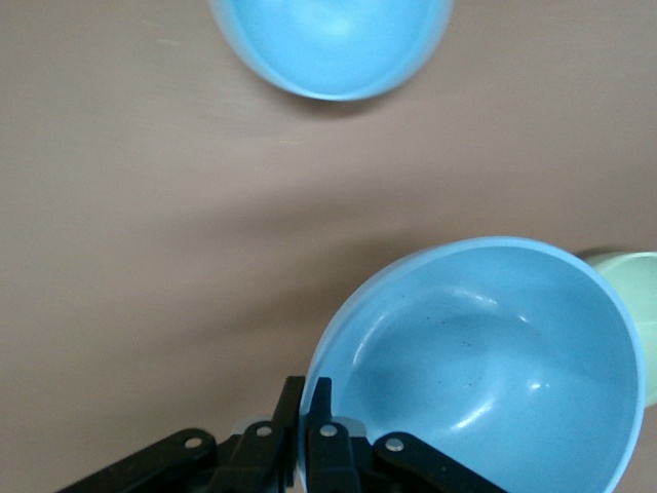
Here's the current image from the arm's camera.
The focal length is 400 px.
Along the camera's viewing axis, the spot at pixel 12,335 is 30 cm out.
From where the picture was taken, the spot at pixel 416,95 is about 30 cm away.
Between the spot at pixel 12,335 and the spot at pixel 464,34, the distance is 41 cm.
The distance between the lens and the spot at pixel 295,172 is 30 cm.
